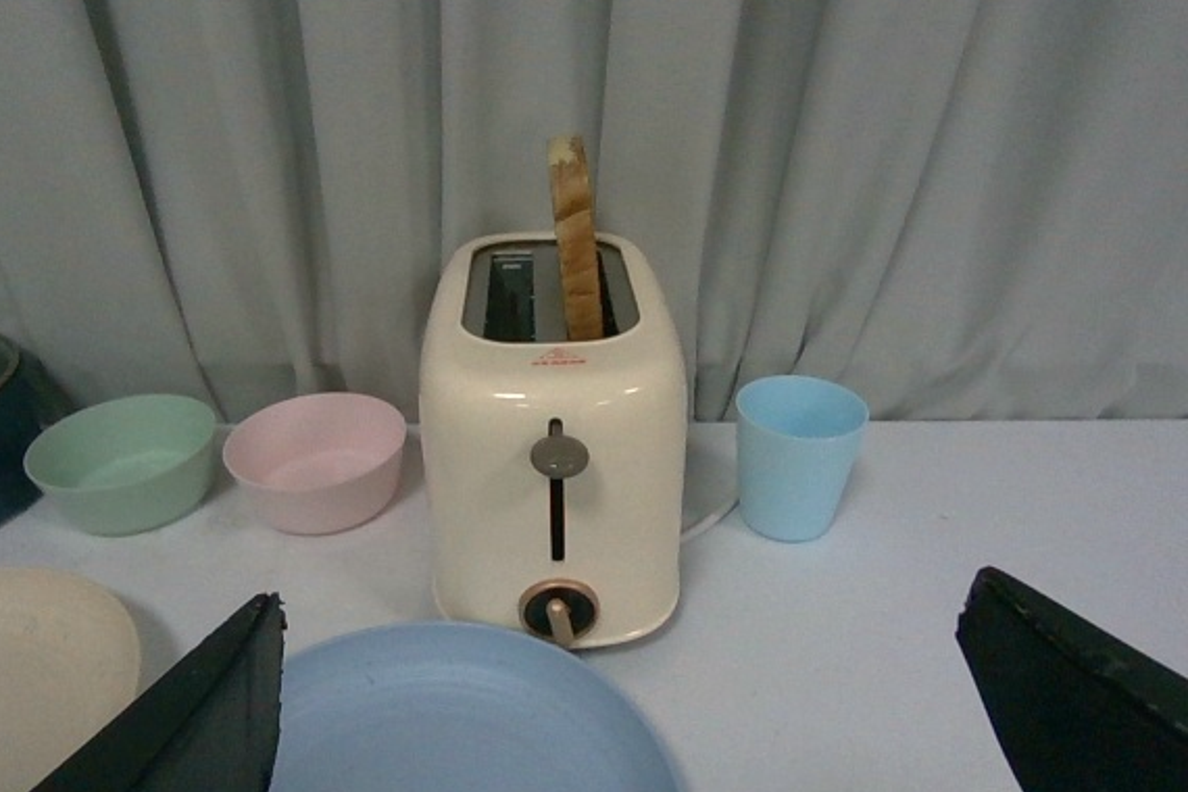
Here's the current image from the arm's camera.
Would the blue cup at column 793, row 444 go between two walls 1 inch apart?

no

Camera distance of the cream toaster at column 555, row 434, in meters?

0.353 meters

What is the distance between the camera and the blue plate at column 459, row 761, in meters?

0.373 meters

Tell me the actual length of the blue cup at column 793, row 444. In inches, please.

4.1 inches

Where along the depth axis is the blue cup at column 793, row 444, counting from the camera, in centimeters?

46.8 centimeters

